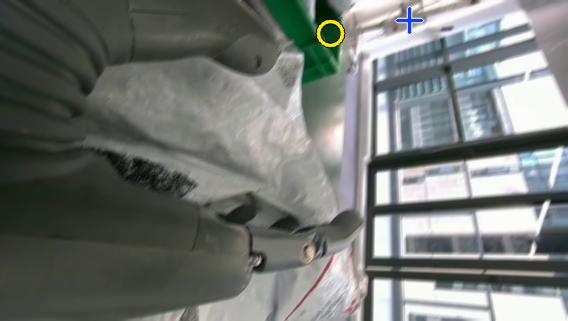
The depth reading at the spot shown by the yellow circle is 0.618 metres.
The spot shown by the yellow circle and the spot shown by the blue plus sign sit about 2.909 metres from each other.
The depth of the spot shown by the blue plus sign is 2.970 metres.
